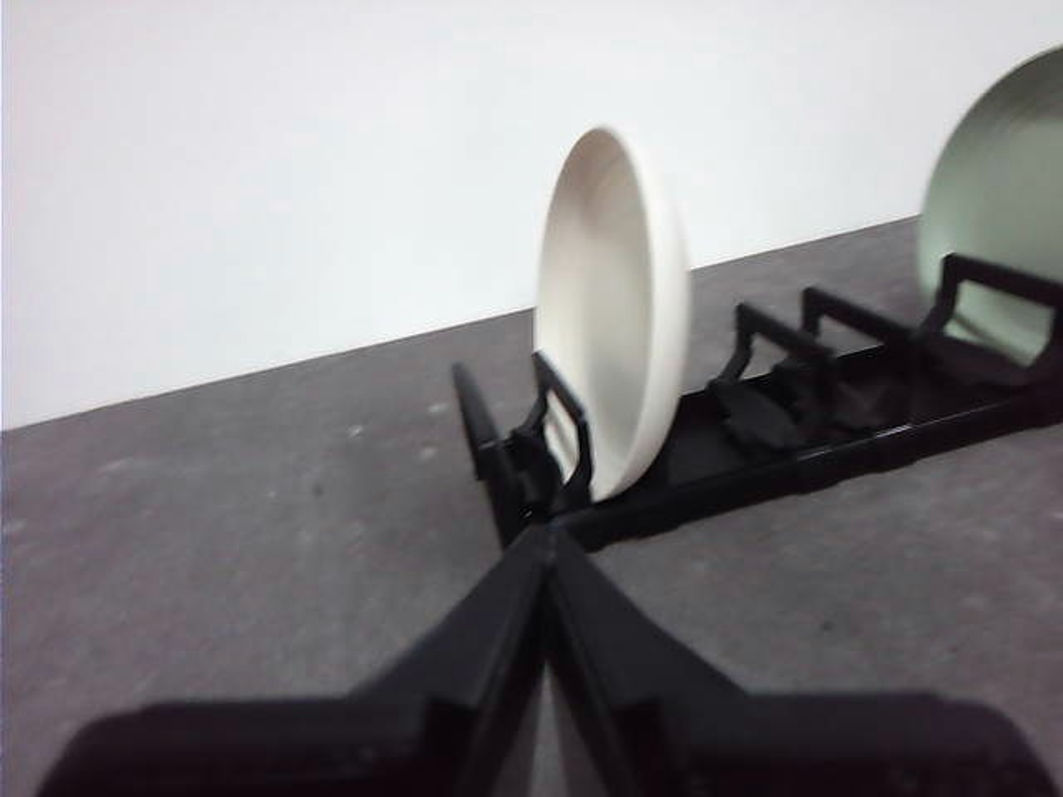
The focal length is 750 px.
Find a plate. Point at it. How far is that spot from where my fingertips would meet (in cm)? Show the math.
Where the fingertips would meet: at (550, 580), depth ≈ 12.3 cm
Plate: at (615, 266), depth ≈ 43.9 cm
Forward = object depth - fingertip depth = 43.9 - 12.3 = 31.6 cm
Right of the fingertips ≈ 4.1 cm
Down from the fingertips ≈ -10.7 cm
Total distance = sqrt(forward^2 + right^2 + down^2) = sqrt(31.6^2 + 4.1^2 + (-10.7)^2) = 33.6 cm
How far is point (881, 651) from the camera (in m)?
0.309
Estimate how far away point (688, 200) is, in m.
0.777
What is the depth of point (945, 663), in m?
0.299
